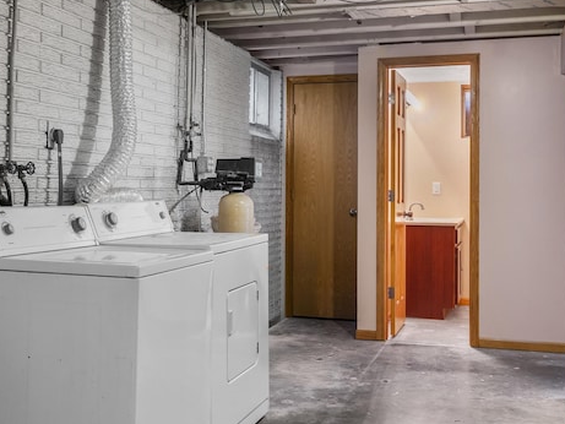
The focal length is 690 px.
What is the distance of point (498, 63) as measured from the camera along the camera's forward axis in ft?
17.5

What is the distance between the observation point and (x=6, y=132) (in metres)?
2.74

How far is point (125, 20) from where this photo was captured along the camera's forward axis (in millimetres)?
3271

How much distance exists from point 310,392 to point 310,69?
129 inches

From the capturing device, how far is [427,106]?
748cm

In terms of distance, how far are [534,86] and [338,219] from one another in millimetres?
2035

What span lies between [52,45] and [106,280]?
4.37 feet

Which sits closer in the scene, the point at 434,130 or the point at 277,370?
the point at 277,370

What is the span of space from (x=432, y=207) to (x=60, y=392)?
18.6 feet

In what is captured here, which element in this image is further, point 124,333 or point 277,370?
point 277,370

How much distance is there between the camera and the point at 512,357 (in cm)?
507

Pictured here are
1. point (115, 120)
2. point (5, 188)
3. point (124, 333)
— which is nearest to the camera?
point (124, 333)

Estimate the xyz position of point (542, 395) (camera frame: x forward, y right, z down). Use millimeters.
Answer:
(4117, 1515, 1071)

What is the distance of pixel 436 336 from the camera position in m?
5.78

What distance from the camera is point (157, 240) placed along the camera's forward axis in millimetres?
3101

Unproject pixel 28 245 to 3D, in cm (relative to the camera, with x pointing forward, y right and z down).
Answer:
(252, -95, 13)

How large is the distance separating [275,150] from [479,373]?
2.71 meters

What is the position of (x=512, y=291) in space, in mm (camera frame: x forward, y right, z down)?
(5332, 1745, 600)

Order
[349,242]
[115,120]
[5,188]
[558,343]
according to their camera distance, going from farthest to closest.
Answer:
1. [349,242]
2. [558,343]
3. [115,120]
4. [5,188]

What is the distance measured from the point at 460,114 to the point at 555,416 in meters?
4.21

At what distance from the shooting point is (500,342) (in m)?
5.33

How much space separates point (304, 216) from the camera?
644 cm

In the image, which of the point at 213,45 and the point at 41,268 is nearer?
the point at 41,268
